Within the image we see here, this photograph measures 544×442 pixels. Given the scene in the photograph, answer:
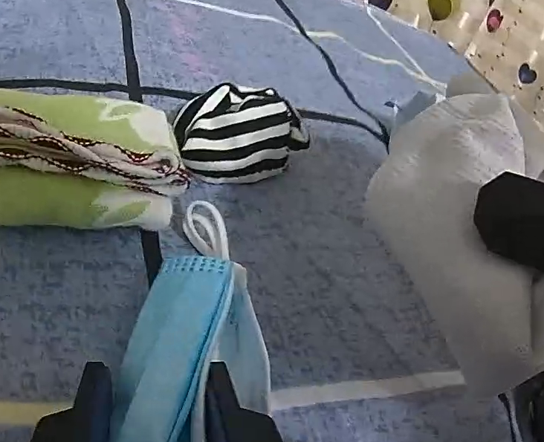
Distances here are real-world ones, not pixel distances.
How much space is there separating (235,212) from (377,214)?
3.16 inches

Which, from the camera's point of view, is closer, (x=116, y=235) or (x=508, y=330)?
(x=508, y=330)

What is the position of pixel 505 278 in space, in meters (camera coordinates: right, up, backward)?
(0.057, -0.012, -0.100)

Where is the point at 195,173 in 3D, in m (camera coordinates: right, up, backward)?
(-0.033, 0.021, -0.195)

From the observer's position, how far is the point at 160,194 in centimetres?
15.7

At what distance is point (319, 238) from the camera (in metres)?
0.206

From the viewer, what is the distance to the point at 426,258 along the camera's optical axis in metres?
0.116

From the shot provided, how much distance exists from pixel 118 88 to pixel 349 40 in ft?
0.942

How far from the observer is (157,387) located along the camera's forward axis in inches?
4.12

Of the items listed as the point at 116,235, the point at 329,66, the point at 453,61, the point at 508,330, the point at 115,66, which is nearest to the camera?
the point at 508,330

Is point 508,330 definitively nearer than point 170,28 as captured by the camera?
Yes

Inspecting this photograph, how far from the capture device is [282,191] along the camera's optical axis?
8.55 inches

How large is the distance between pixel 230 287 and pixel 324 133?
0.524 ft

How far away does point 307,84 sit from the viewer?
0.309 m

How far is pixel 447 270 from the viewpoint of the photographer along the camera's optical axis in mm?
110

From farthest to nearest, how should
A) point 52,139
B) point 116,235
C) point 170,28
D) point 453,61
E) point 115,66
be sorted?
point 453,61 > point 170,28 > point 115,66 > point 116,235 > point 52,139

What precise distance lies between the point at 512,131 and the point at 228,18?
0.934ft

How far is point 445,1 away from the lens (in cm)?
67.4

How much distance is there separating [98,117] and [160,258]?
0.057m

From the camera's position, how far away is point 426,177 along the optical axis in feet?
0.389

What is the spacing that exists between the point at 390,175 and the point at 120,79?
158 mm

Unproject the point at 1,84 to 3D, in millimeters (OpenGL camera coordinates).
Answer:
(-125, 70, -185)

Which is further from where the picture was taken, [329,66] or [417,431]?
[329,66]
